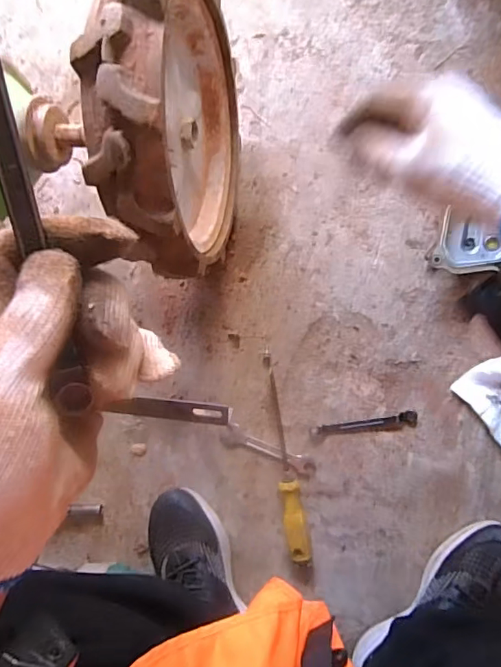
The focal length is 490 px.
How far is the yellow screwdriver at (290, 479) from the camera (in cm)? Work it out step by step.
Opposite edges: (264, 354), (303, 574)
Real size across the view ≈ 32.5 cm
Size in the image = sqrt((303 - 264)^2 + (574 - 354)^2) = 223 px
Distance from the camera = focal length * real size / size in the image = 490 * 32.5 / 223 = 71.4 cm
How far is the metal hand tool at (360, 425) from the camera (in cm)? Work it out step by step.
Opposite edges: (316, 435), (418, 417)
Real size across the view ≈ 14.8 cm
Size in the image = sqrt((418 - 316)^2 + (435 - 417)^2) = 104 px
Distance from the camera = focal length * real size / size in the image = 490 * 14.8 / 104 = 69.7 cm
